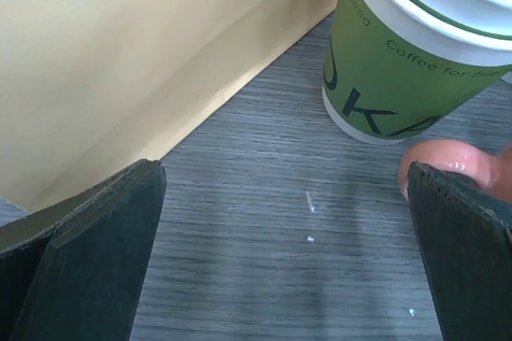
The TCP must translate sideways to align with the lidless green cup at 403,67, by 4cm right.
The depth at the lidless green cup at 403,67 is 15cm.
